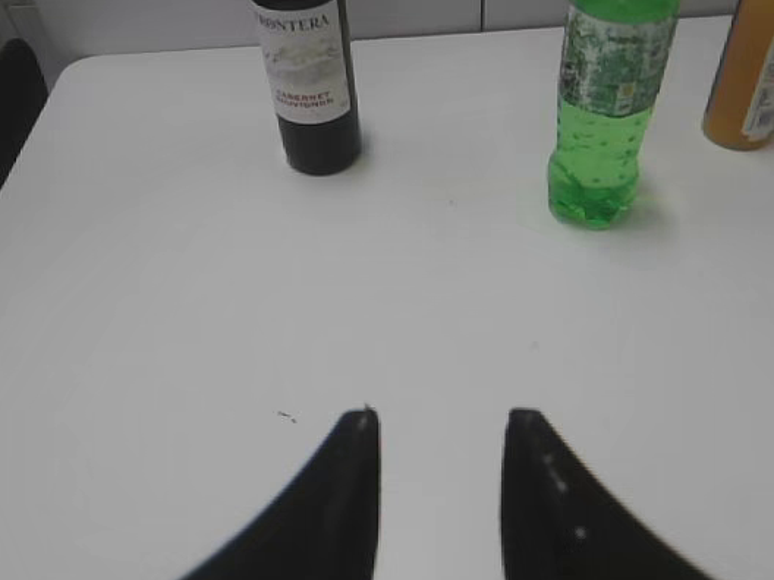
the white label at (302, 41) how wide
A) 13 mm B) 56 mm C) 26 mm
B) 56 mm
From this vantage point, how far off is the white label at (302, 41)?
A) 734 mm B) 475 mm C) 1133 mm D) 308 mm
B) 475 mm
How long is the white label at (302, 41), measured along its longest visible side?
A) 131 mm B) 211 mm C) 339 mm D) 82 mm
D) 82 mm
